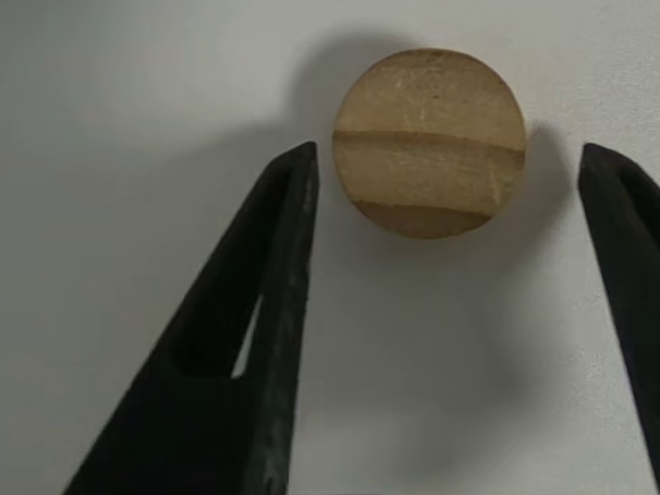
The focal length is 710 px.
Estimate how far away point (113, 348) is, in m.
0.150
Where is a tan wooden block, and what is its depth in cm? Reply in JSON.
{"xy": [429, 140], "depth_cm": 12.0}
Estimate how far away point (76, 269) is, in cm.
15.0
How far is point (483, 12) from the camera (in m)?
0.143
